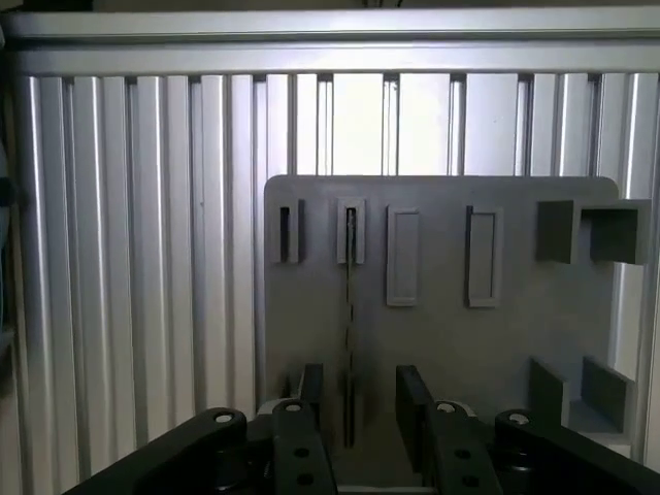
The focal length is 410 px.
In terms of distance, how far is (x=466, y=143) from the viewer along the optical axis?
9.56 inches

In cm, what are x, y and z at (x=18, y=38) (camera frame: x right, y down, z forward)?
(-19.3, -13.3, 25.0)

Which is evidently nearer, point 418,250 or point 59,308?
point 418,250

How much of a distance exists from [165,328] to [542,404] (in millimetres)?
231

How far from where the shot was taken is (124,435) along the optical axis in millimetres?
266

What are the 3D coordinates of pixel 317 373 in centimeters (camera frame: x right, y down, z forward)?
(-0.4, 4.1, 13.7)

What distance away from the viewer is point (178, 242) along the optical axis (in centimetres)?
25.6

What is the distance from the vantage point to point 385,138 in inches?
9.71

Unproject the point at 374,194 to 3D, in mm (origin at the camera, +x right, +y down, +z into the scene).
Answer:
(27, -34, 239)

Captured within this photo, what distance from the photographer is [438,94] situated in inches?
9.52

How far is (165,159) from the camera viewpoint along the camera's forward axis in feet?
0.831

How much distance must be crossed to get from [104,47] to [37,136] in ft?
0.229

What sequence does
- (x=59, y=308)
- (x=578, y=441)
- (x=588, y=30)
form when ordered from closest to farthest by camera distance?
(x=578, y=441)
(x=588, y=30)
(x=59, y=308)

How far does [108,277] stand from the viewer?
259 mm

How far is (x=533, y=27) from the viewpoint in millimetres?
236

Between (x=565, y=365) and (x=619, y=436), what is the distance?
44 mm

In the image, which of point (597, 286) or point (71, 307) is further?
point (71, 307)

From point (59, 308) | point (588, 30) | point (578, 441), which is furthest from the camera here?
point (59, 308)

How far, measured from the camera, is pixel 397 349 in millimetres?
246

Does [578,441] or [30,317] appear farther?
[30,317]

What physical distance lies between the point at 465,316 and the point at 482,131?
0.111m

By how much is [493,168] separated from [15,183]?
0.295 meters

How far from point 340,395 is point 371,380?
2.1 cm
